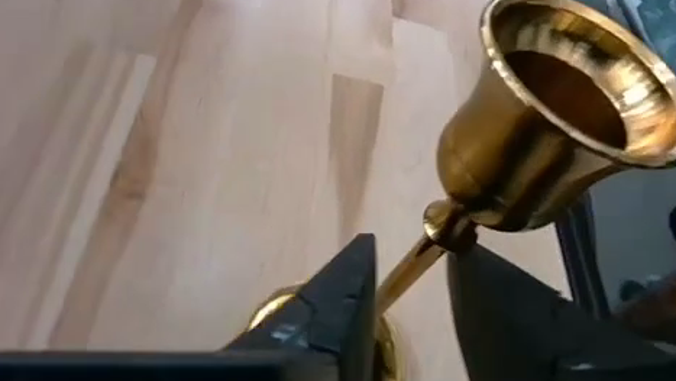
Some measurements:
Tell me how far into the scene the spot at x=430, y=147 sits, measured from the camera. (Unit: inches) Roughly 10.8 in.
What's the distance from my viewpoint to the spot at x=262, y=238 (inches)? The spot at x=262, y=238 sits about 8.6 in away.
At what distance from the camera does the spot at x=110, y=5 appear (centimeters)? I'd say 26.7 cm.
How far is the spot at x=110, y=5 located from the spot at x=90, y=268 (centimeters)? About 15.6 cm.
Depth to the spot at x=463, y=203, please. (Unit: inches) The spot at x=463, y=203 sits about 3.4 in away.
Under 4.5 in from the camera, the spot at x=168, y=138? No
